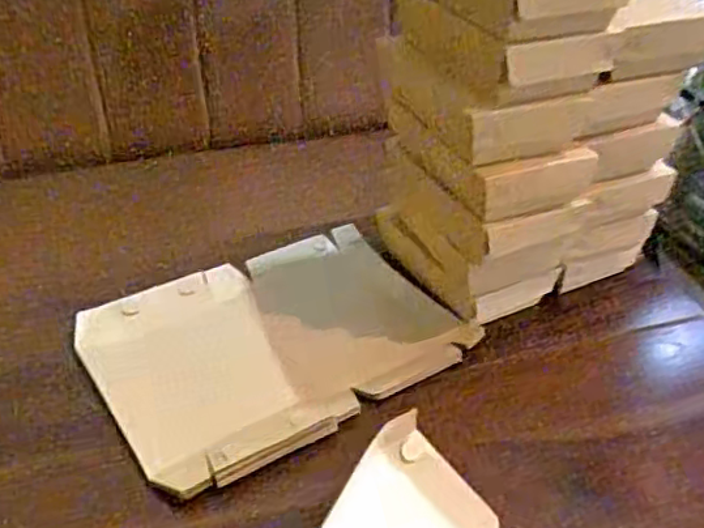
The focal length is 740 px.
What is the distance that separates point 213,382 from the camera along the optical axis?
0.663 m

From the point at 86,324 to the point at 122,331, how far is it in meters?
0.036

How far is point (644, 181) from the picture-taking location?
2.363ft

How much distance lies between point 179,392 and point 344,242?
263mm

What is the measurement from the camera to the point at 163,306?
73.4 centimetres

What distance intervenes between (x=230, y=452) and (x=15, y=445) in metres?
0.187

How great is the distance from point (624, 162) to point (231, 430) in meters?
0.451

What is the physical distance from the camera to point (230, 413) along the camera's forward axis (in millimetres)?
635

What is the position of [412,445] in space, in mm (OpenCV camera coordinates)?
(43, 130, 534)

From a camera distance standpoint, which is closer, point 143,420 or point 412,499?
point 412,499

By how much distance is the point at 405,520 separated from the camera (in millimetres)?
516

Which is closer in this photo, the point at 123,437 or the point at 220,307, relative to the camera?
the point at 123,437

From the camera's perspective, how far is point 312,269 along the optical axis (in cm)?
80.5

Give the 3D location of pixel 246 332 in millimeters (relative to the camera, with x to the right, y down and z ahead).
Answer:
(-101, 66, 712)

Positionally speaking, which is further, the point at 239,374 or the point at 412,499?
the point at 239,374

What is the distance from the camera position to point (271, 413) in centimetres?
63.0

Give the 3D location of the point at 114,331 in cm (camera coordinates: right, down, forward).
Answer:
(-22.4, 6.3, 70.0)

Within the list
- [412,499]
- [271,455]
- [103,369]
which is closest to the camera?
[412,499]

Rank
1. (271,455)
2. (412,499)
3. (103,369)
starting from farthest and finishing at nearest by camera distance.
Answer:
(103,369)
(271,455)
(412,499)

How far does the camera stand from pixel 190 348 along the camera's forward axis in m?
0.693

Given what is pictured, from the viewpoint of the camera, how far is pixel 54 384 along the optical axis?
0.682 metres

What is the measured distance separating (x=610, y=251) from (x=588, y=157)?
8.85 inches

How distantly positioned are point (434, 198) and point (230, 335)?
0.766 feet
